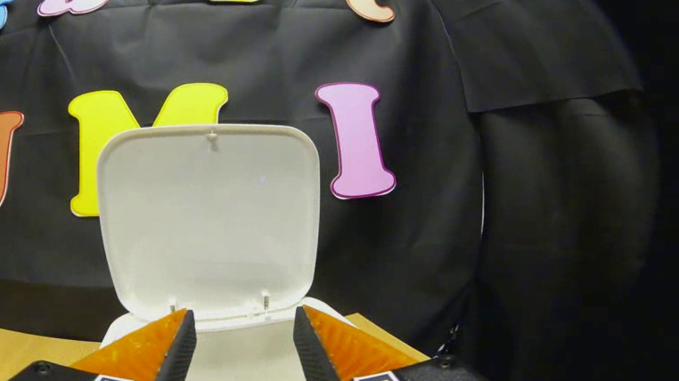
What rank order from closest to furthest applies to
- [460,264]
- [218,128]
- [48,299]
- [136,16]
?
[218,128] < [48,299] < [136,16] < [460,264]

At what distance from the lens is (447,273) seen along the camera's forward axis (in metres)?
0.693

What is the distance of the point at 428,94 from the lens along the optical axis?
0.736m

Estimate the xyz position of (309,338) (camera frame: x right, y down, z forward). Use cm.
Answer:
(-0.8, 7.4, 11.0)

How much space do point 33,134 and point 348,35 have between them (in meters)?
0.850

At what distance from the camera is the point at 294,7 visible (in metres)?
0.658

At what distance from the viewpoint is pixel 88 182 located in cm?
38.3

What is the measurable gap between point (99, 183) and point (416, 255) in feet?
2.216

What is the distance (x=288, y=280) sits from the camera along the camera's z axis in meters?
0.245

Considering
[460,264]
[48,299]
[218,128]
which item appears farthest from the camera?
[460,264]

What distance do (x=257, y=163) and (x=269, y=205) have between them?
0.132 ft

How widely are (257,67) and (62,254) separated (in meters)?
0.635

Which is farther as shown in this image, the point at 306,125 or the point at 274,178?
the point at 306,125

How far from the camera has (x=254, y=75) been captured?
58.3cm

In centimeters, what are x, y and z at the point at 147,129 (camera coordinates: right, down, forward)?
(-13.5, -5.3, 16.6)

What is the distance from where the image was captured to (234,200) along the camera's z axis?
0.212 meters

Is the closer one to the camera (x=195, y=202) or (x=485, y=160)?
(x=195, y=202)

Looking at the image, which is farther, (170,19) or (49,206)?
(170,19)

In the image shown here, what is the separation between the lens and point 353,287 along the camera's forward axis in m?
0.649

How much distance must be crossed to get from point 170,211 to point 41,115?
52.6 centimetres

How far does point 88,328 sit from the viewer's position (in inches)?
13.49

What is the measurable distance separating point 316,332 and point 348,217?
53.6 cm

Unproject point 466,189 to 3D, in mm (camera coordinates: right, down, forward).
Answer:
(349, -5, 718)
